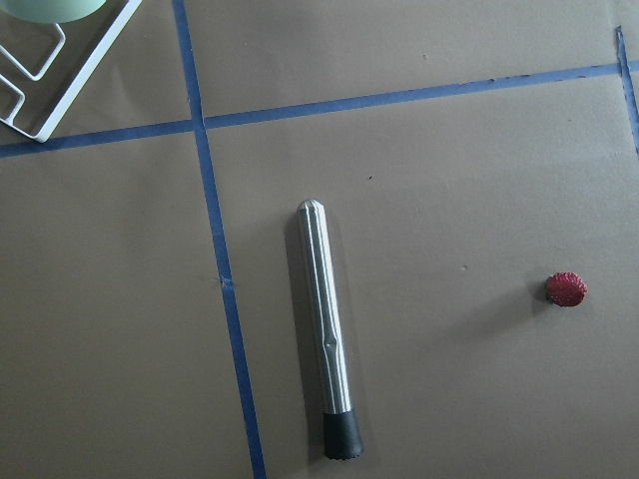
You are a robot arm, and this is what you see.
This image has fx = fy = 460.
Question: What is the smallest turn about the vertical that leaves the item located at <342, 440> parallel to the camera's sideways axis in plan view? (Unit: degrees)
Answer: 84°.

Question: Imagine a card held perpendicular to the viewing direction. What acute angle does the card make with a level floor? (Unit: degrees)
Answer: 8°.

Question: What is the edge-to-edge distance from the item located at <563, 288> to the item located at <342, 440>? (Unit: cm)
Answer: 18.4 cm.

